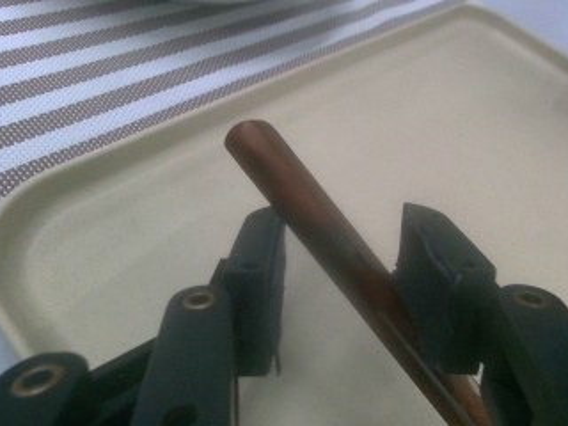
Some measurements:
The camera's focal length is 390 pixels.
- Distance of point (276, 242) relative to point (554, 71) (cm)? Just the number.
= 32
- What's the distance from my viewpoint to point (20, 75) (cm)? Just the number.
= 17
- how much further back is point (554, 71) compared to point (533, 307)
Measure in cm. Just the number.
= 23
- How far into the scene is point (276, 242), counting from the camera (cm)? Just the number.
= 8
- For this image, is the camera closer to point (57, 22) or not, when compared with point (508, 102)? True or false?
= true
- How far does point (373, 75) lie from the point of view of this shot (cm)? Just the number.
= 23
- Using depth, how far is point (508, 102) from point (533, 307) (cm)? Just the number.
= 23
